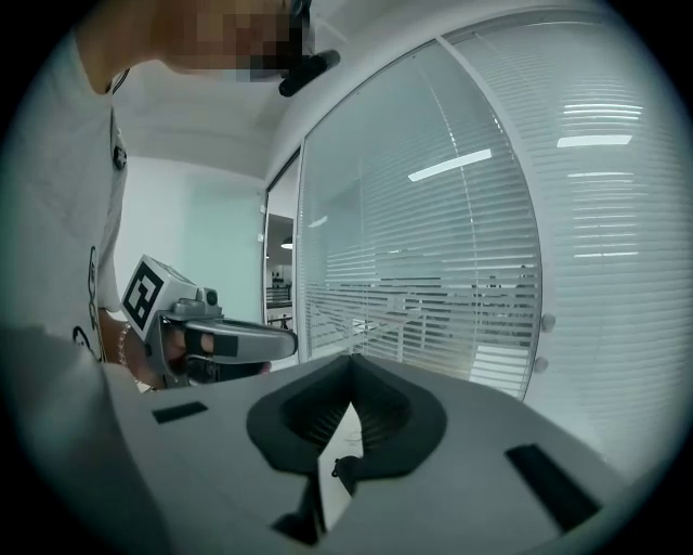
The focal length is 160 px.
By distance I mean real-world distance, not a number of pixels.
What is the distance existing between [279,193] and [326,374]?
6.564 ft

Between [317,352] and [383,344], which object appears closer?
[383,344]

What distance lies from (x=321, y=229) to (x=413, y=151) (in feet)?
1.706

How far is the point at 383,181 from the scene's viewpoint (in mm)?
519

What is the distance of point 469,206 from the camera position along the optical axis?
0.334 meters

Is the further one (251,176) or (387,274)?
(251,176)

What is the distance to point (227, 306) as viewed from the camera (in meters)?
1.421

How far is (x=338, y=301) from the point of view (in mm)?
691

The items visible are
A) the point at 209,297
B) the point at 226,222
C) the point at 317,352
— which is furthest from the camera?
the point at 226,222

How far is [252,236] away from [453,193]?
1.752 meters

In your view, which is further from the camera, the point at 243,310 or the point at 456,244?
the point at 243,310

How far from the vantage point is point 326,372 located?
0.082 meters

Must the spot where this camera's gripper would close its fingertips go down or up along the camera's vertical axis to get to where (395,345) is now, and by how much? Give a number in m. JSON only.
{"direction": "down", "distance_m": 0.166}

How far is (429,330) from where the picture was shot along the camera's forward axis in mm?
410

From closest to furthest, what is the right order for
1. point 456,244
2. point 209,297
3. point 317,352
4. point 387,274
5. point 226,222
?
point 209,297 < point 456,244 < point 387,274 < point 317,352 < point 226,222

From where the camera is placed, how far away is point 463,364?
13.19 inches

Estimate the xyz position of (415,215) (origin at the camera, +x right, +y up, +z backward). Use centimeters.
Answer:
(19.4, 17.8, -44.4)

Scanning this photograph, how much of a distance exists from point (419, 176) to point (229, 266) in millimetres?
1730

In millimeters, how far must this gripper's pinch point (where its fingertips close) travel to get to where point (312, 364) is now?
24

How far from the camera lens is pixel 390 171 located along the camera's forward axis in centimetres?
50.0

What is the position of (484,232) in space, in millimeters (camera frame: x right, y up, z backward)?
(317, 102, -313)

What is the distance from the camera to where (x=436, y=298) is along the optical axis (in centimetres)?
39.9

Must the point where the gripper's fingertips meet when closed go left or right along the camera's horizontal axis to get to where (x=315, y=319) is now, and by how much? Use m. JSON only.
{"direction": "left", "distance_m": 0.164}

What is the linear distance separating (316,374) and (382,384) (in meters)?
0.034

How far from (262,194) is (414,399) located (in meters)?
2.037

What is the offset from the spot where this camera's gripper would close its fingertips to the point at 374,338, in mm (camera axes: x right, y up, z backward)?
(95, -166, -441)

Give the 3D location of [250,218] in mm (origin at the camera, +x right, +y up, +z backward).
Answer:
(-1029, 603, -1518)
